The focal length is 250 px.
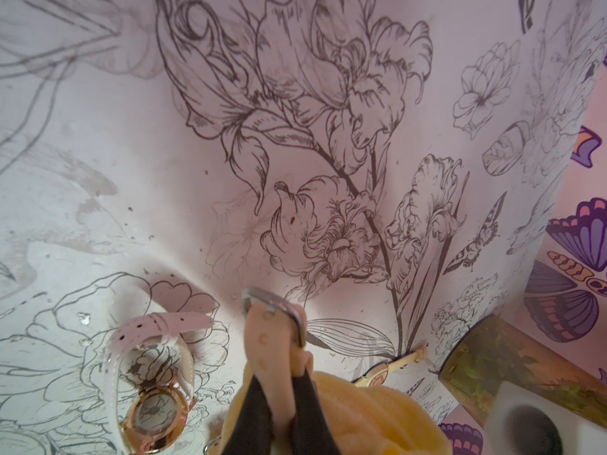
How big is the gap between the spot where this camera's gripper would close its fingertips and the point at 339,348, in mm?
160

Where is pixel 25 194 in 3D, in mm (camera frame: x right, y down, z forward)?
(-96, -11, 80)

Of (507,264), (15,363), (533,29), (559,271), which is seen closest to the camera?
(15,363)

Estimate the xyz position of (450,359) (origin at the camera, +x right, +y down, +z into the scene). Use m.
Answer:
(0.233, 0.198, 0.436)

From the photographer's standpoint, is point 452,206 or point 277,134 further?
point 452,206

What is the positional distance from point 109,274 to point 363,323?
20.7cm

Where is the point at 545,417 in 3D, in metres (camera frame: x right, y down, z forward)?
(0.100, 0.074, 0.117)

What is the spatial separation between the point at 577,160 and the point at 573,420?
37.1 cm

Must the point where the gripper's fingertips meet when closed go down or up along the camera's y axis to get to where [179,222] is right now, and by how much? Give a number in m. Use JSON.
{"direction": "up", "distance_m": 0.051}

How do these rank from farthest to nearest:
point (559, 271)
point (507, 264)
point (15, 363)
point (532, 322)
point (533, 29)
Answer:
point (532, 322) → point (559, 271) → point (507, 264) → point (533, 29) → point (15, 363)

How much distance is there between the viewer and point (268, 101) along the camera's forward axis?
0.363 ft

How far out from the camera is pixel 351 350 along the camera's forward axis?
10.09 inches

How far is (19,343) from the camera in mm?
98

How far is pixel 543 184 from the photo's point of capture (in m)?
0.319

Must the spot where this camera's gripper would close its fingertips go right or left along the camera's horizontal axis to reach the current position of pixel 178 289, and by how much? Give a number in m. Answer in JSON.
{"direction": "left", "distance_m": 0.057}

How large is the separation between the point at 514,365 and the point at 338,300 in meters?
0.359

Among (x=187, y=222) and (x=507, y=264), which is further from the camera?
(x=507, y=264)

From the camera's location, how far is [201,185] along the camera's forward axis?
0.111 metres

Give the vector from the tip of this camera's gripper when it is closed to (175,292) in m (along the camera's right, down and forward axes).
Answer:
(-0.058, -0.018, 0.031)

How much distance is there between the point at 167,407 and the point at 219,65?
0.538ft

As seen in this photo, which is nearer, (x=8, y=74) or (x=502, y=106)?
(x=8, y=74)

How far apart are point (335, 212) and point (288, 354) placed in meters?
0.094

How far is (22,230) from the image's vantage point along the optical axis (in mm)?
83

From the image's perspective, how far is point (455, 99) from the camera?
17.6 centimetres

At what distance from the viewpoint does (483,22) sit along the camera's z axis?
0.159 meters

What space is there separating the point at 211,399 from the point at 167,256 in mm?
120

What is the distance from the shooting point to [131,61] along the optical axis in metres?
0.081
